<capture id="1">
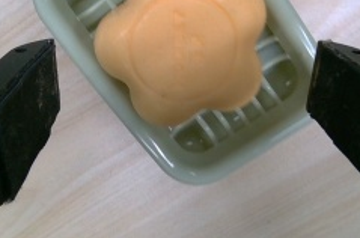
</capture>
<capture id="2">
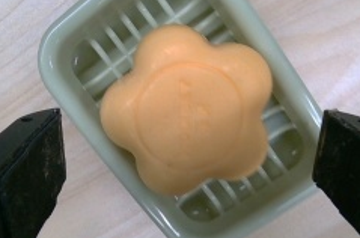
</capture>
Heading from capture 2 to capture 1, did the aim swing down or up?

Down.

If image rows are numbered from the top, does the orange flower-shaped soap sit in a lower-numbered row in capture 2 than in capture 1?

No.

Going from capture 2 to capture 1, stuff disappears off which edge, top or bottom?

Top.

